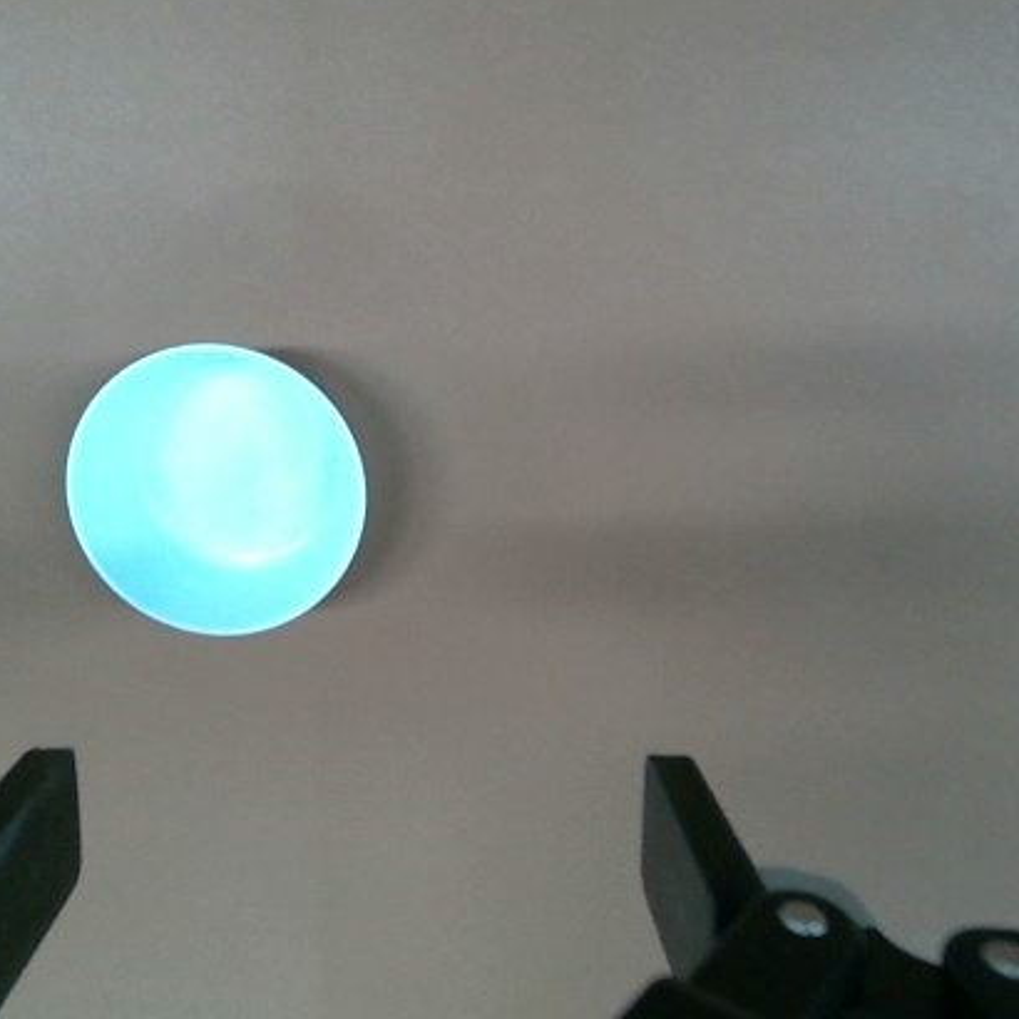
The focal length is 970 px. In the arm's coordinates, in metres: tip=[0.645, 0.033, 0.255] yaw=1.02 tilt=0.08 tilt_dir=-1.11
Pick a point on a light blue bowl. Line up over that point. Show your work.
Light blue bowl: pixel (214, 466)
Going straight down, the gripper lands at: (427, 454)
Error right in the picture ~ -0.091 m
Error up in the picture ~ -0.002 m
Picture right, in the arm's axes = (cos(yaw), sin(yaw)) = (cos(1.02), sin(1.02)) = (0.523, 0.852)
Picture up, in the arm's axes = (-sin(yaw), cos(yaw)) = (-0.852, 0.523)
Move = error right * picture right + error up * picture up = -0.091 * (0.523, 0.852) + (-0.002) * (-0.852, 0.523) = (-0.046, -0.079) m
Target = tip + move = (0.645, 0.033) + (-0.046, -0.079) = (0.599, -0.046) m
Length of the move = sqrt((-0.046)**2 + (-0.079)**2) = 0.091 m
Lined up before moving (within 0.02 m)? 0.091 >= 0.02, so no
